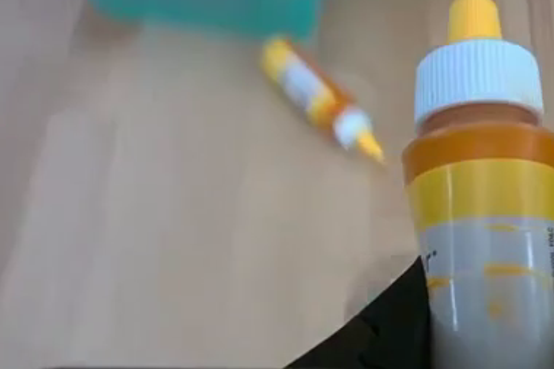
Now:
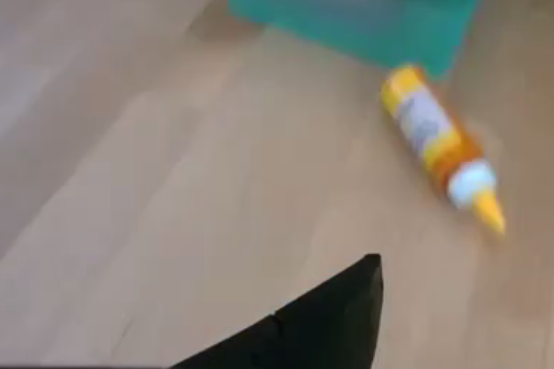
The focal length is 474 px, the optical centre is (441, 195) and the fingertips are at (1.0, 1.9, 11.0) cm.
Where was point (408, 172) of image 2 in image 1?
[301, 124]
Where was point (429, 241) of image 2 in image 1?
[329, 176]
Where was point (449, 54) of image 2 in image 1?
[310, 19]
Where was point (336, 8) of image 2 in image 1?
[197, 1]
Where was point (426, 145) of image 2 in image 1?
[308, 105]
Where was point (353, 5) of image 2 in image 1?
out of view
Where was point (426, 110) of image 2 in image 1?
[301, 76]
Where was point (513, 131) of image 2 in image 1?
[379, 68]
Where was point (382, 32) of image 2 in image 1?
[246, 13]
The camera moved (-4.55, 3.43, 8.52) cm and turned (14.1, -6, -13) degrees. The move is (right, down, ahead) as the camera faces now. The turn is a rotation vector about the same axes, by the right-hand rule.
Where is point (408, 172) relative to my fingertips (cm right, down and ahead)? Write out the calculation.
In image 1: (301, 124)
Lens distortion: small
With the camera's turn undone = (301, 124) rotated by (-14.1, 6, 13) degrees = (361, 218)
Shift in x = 361 - 408 = -47 px
Pixels from centre = 361 - 441 = -80 px
Depth = (focal length * move right - pixels from centre * move ahead) / shift = (474 * (-4.55) - (-80) * 8.52) / (-47) = (-2156.7 - (-681.6)) / (-47) = -1475.1 / (-47) = 31.4 cm
Right of the camera = (x - centre x) * depth / focal length = (408 - 441) * 31.4 / 474 = -2.2 cm
Down from the camera = (y - centre y) * depth / focal length = (172 - 195) * 31.4 / 474 = -1.5 cm
Offset = (right, down, depth) - fingertips = (-2.2, -1.5, 31.4) - (1.0, 1.9, 11.0) = (-3.2, -3.4, 20.4) cm
Between the fingers? no
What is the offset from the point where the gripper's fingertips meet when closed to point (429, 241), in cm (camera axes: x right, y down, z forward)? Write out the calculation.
In image 1: (329, 176)
Lens distortion: small
With the camera's turn undone = (329, 176) rotated by (-14.1, 6, 13) degrees = (373, 273)
Shift in x = 373 - 429 = -56 px
Pixels from centre = 373 - 441 = -68 px
Depth = (focal length * move right - pixels from centre * move ahead) / shift = (474 * (-4.55) - (-68) * 8.52) / (-56) = (-2156.7 - (-579.36)) / (-56) = -1577.34 / (-56) = 28.2 cm
Right of the camera = (x - centre x) * depth / focal length = (429 - 441) * 28.2 / 474 = -0.7 cm
Down from the camera = (y - centre y) * depth / focal length = (241 - 195) * 28.2 / 474 = 2.7 cm
Offset = (right, down, depth) - fingertips = (-0.7, 2.7, 28.2) - (1.0, 1.9, 11.0) = (-1.7, 0.8, 17.2) cm
Between the fingers? no
